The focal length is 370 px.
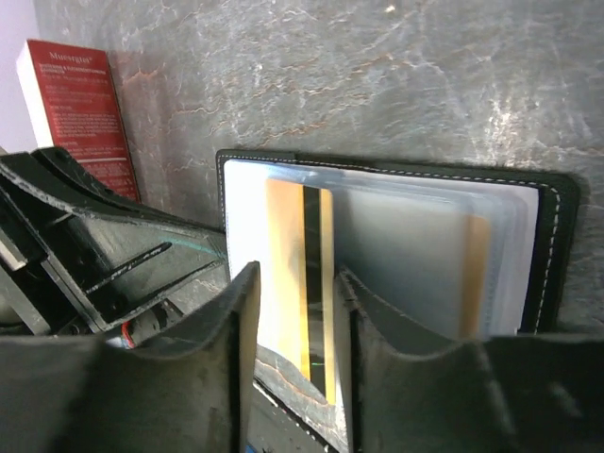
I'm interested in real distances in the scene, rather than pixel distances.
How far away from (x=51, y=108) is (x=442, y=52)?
11.16 inches

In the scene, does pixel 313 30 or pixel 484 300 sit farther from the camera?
pixel 313 30

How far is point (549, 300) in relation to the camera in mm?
101

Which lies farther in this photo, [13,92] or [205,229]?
[13,92]

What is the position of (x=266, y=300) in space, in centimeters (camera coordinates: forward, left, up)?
(18.3, 1.7, -3.6)

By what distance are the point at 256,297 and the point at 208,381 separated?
0.066 metres

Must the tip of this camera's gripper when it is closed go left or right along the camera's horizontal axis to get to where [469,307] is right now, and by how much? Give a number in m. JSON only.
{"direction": "right", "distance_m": 0.056}

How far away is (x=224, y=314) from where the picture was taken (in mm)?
95

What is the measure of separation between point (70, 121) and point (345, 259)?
0.256 metres

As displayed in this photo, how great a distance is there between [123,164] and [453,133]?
0.918 ft

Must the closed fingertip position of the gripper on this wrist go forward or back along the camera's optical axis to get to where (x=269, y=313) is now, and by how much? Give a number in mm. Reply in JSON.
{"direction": "forward", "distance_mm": 34}

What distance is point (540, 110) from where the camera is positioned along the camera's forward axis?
0.095 meters

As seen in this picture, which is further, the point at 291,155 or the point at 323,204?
the point at 291,155

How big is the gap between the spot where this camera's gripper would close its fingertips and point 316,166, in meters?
0.044

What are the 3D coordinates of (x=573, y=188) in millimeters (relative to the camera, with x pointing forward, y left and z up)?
(93, -69, 10)

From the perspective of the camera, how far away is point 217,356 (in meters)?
0.086

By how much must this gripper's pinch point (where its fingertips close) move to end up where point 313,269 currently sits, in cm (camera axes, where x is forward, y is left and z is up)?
(0.2, -0.8, 0.1)

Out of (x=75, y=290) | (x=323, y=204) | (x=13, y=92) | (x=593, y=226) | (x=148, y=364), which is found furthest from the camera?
(x=13, y=92)

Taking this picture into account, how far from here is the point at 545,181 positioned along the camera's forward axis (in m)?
0.096

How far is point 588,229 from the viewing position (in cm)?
9.3

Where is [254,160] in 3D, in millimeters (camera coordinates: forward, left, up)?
(178, 22, 32)

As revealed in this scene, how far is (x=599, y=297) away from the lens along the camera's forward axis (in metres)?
0.094

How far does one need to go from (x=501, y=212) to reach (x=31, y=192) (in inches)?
7.86

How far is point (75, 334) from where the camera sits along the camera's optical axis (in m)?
0.188

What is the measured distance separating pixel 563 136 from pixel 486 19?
0.125 feet

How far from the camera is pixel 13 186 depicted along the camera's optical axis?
0.177 meters

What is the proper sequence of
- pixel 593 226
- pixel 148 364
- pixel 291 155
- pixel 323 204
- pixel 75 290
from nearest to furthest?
pixel 148 364 < pixel 593 226 < pixel 323 204 < pixel 291 155 < pixel 75 290
